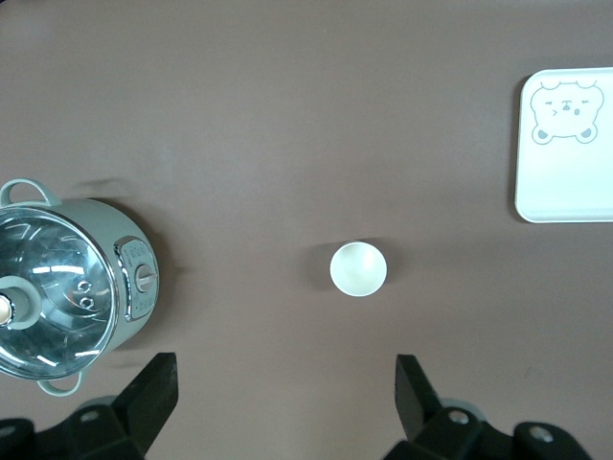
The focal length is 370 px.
How wide does the hand have to open to take the nearby cup at column 359, row 269? Answer in a sentence. -> I'd say 8.5 cm.
From where this photo was taken, how far away is the tray at column 565, row 182? Tell me briefly. -> Roughly 55.5 cm.
